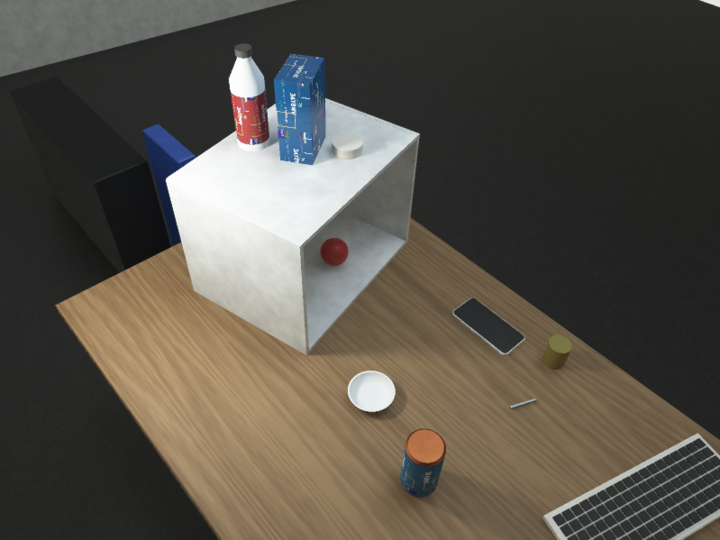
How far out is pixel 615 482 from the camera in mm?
1060

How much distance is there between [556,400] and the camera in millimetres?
1188

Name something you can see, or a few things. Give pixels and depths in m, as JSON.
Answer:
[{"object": "cylinder", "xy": [347, 145], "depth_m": 1.196}, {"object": "keyboard", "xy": [648, 498], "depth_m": 1.042}, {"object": "phone", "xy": [488, 326], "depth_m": 1.301}, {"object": "box", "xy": [301, 108], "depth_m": 1.096}]

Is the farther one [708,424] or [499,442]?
[708,424]

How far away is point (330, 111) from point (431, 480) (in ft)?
2.557

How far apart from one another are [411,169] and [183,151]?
3.235 ft

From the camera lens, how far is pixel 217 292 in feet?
4.269

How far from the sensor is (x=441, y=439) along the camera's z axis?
99.0cm

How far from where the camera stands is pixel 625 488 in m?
1.051

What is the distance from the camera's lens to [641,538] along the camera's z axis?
992 millimetres

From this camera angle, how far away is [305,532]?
1002mm

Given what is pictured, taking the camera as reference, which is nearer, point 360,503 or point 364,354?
point 360,503

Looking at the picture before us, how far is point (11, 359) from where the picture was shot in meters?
2.227

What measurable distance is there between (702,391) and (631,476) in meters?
1.376

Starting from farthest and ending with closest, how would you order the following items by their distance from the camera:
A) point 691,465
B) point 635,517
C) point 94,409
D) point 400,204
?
point 94,409 > point 400,204 > point 691,465 > point 635,517

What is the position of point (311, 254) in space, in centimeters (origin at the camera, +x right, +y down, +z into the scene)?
(-11.5, -3.6, 143.8)

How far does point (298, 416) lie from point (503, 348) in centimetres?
44.2

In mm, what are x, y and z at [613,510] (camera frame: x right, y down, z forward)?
(426, 405, 1025)
